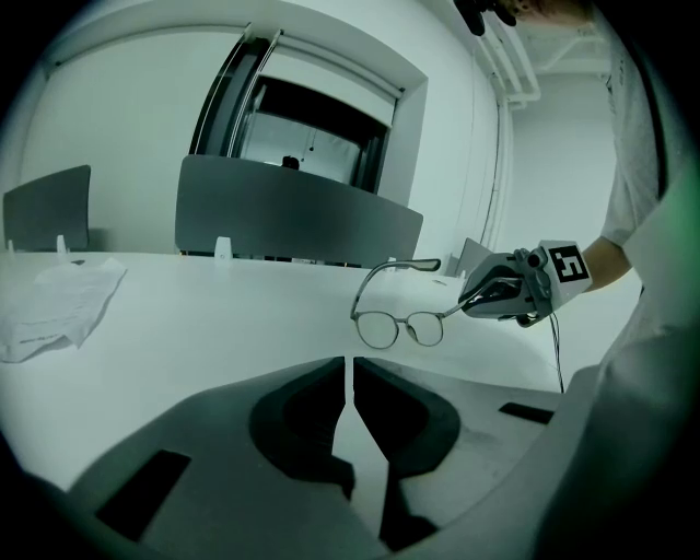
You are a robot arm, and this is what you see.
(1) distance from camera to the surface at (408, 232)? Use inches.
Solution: 25.3 inches
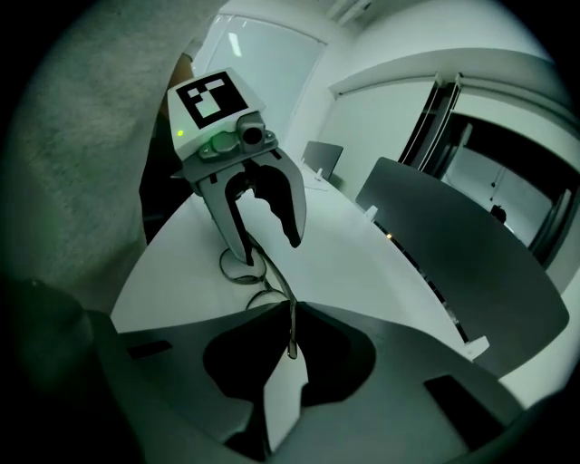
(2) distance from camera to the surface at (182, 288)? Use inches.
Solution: 4.3 inches
